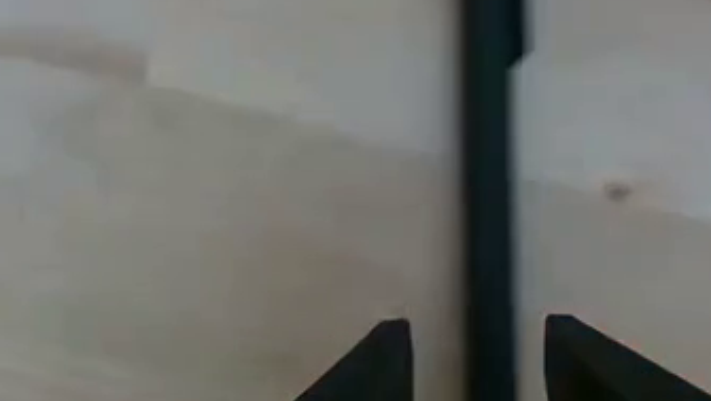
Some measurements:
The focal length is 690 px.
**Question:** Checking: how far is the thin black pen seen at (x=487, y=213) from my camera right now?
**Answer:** 12.6 cm from the camera.

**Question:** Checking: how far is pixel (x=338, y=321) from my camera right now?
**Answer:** 12.5 cm from the camera.

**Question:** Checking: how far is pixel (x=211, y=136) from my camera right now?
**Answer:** 12.6 cm from the camera.

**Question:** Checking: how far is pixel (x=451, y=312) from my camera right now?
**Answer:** 12.7 cm from the camera.

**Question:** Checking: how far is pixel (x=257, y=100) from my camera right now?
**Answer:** 12.8 cm from the camera.

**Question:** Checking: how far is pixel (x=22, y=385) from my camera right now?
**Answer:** 12.0 cm from the camera.

